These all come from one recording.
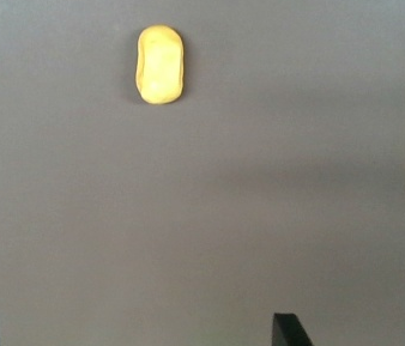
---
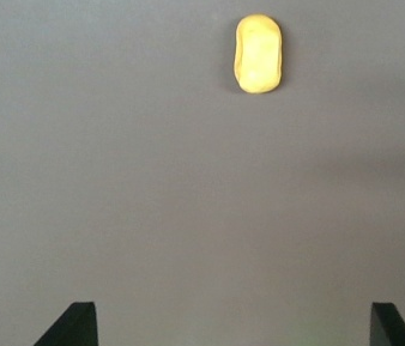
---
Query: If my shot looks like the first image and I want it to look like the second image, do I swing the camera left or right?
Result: left
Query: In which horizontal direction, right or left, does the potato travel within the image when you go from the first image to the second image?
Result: right
